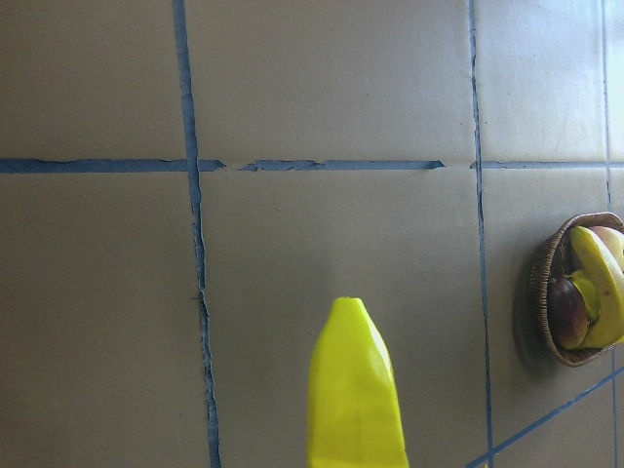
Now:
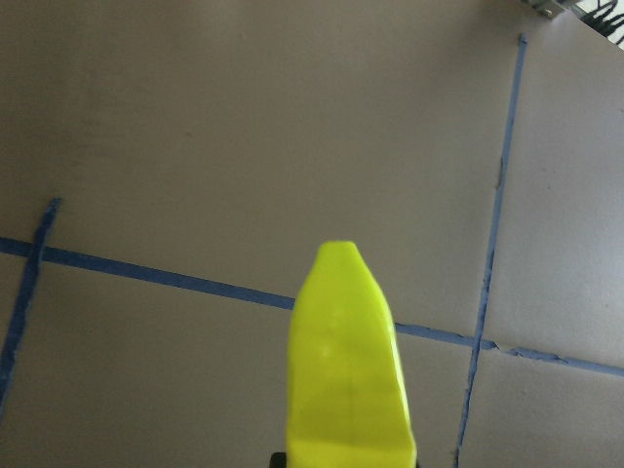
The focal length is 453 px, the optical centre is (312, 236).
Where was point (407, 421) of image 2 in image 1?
moved
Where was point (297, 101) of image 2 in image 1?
out of view
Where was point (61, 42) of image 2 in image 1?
out of view
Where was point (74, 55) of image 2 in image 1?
out of view
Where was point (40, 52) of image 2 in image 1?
out of view
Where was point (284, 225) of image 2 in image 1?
out of view
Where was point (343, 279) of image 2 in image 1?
moved
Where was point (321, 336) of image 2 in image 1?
moved
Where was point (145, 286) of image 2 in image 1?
out of view
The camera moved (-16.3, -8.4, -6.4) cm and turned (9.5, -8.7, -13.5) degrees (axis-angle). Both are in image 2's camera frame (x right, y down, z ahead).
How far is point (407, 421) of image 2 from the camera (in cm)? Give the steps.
Match in image 1: it moved, so can't triangulate
Depth by eye ≈ 11.4 cm
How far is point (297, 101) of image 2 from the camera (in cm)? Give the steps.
Match in image 1: out of view, so can't triangulate
Depth by eye ≈ 38.5 cm
